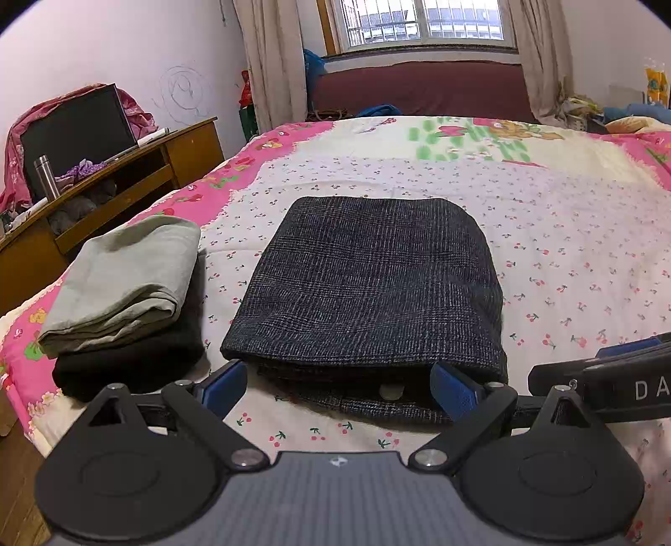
Is point (375, 188) nearer the camera than point (227, 195) is?
(A) No
(B) Yes
Answer:
B
Tell me how far into the scene point (232, 448) sits, measured from the camera.
(A) 6.1 cm
(B) 12.7 cm
(C) 3.0 cm
Answer:
A
For this image, determine the depth of point (253, 435).
(A) 34.3 cm
(B) 21.0 cm
Answer:
B
